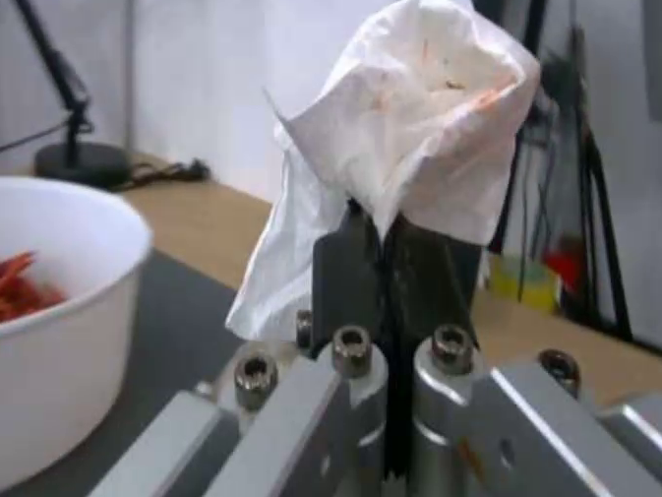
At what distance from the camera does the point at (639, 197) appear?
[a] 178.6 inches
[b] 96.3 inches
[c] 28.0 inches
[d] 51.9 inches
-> b
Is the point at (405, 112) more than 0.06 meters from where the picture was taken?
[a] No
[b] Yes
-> b
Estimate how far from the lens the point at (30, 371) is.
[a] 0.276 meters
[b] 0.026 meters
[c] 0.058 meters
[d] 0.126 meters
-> a
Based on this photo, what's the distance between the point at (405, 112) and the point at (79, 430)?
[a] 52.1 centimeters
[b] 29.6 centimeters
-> b
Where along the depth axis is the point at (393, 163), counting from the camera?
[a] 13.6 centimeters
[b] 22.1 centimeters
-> a
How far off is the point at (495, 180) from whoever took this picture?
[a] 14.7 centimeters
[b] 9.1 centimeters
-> a
